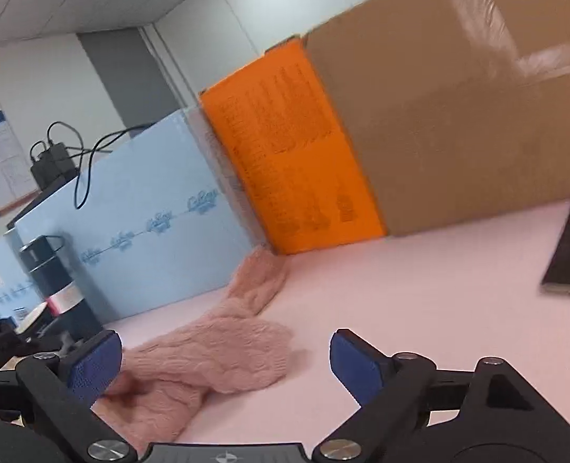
The spot at (167, 171) is at a depth of 57.4 cm.
Measured from the camera, the spot at (464, 354) is 27.2 cm away.
The distance from the camera to the spot at (0, 157) is 234.1 cm.
The distance between the lens and the spot at (389, 40) is 39.1 cm.
The camera's distance to the spot at (244, 94) comes out to 53.3 cm.
